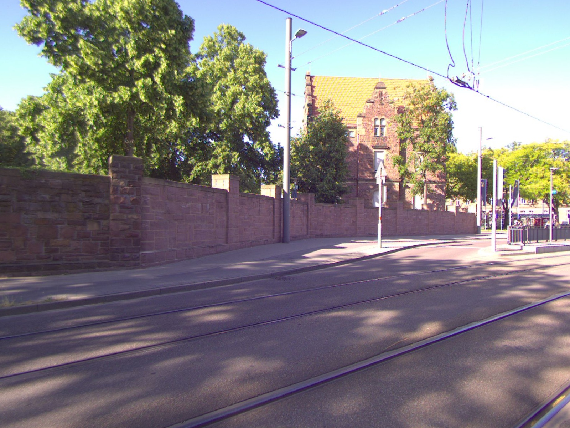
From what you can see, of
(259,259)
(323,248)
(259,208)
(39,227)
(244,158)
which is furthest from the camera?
(244,158)

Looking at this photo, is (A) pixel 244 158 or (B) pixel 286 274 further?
(A) pixel 244 158

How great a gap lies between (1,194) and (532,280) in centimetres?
1260

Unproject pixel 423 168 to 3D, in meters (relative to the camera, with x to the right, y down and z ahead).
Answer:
(17.60, -5.52, 44.26)

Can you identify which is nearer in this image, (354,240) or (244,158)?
(354,240)

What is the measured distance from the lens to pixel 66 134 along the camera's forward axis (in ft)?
49.2

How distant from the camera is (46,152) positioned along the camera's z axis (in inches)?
580

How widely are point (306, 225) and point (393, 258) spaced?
882 centimetres

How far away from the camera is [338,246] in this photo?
15029 millimetres

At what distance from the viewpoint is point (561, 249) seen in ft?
57.8

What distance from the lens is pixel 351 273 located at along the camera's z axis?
9.47 m

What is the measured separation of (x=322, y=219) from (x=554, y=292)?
15558 millimetres

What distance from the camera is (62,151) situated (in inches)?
589

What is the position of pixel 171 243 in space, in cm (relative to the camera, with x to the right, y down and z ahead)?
(-330, 83, 1024)

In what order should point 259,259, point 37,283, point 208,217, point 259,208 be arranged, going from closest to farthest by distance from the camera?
point 37,283
point 259,259
point 208,217
point 259,208

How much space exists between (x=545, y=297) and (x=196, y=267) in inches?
309

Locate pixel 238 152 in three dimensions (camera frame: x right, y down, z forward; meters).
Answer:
(-4.32, -5.52, 33.02)

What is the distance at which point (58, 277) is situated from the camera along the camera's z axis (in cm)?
756

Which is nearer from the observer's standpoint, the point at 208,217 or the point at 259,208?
the point at 208,217

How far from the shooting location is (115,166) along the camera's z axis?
885 centimetres

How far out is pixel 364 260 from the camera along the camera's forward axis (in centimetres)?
1216

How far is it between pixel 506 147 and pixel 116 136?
59.2m

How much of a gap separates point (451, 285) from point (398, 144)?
34809mm
